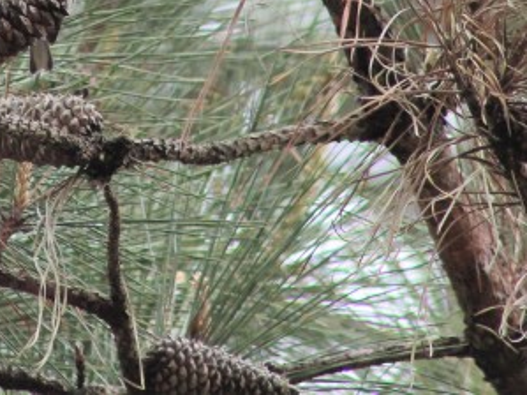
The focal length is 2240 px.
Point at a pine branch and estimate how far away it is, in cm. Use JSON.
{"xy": [374, 357], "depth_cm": 136.3}
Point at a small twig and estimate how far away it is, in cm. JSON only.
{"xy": [120, 297], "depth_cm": 129.8}
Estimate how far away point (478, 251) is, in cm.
140.6
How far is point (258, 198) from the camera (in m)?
1.556
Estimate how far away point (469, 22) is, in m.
1.283
